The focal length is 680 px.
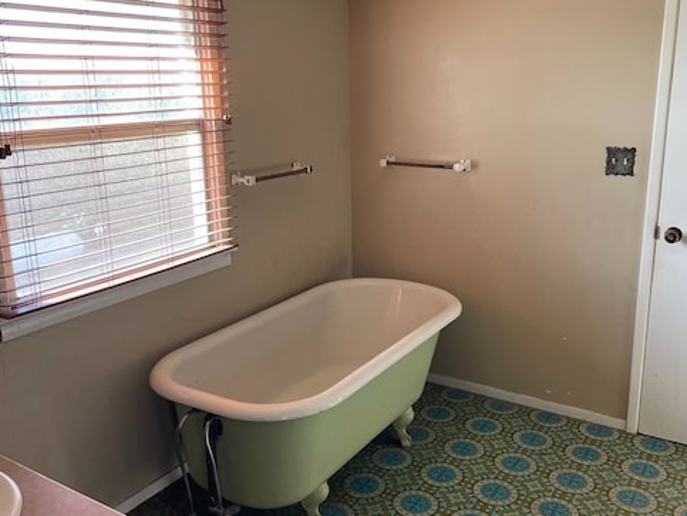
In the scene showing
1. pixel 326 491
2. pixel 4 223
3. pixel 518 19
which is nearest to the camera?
pixel 4 223

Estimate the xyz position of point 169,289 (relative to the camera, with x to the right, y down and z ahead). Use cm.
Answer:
(-66, 12, 259)

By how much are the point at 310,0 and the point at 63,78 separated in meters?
1.42

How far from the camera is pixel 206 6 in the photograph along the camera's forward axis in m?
2.57

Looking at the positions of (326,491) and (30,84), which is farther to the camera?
(326,491)

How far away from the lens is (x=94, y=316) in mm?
2313

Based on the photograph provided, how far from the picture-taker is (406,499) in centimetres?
262

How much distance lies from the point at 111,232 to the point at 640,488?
224 cm

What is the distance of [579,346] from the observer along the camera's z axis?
3.14 metres

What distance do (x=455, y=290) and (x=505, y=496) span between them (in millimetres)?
1111

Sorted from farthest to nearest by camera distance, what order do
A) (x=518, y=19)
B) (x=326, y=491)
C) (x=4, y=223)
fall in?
(x=518, y=19) > (x=326, y=491) > (x=4, y=223)

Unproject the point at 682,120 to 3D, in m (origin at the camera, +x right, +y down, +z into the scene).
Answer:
(1.33, -0.54, 2.68)

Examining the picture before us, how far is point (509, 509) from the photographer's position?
2.55 metres

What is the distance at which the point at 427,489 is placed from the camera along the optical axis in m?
2.68

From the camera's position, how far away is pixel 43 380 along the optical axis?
2185 millimetres

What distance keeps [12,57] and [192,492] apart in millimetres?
1668

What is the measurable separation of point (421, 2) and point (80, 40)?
5.49 ft

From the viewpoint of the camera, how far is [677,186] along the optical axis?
2.73m

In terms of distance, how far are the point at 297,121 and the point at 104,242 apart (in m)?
1.20

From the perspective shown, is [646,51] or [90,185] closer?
[90,185]

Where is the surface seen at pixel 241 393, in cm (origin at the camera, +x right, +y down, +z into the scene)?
(-43, 56, 283)

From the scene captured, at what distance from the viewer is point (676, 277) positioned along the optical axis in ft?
9.25

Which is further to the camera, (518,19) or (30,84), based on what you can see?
(518,19)
